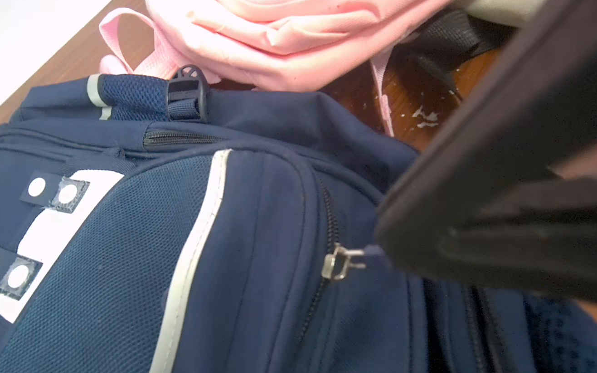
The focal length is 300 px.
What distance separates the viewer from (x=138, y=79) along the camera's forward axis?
0.650 feet

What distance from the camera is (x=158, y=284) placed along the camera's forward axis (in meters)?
0.11

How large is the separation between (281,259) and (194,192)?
0.05 meters

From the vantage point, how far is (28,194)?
18.7 centimetres

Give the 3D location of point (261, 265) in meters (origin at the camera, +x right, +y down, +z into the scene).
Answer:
(-0.014, 0.027, 0.106)

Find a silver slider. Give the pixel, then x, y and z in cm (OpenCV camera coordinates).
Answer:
[338, 262], at (1.4, 2.6, 11.2)

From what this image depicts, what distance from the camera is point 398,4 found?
181mm

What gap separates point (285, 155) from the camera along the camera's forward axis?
0.13m

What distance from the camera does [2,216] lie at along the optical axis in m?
0.18

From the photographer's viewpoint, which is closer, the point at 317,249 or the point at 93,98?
the point at 317,249

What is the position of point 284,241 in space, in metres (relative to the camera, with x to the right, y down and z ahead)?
(-0.005, 0.019, 0.108)

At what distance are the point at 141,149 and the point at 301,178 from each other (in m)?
0.12

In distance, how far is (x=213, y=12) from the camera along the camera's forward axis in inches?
7.60

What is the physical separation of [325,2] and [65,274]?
0.18m

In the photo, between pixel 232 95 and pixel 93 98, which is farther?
pixel 93 98

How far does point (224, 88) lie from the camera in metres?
0.23

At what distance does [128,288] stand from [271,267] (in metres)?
0.06

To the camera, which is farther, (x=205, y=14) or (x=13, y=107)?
(x=13, y=107)
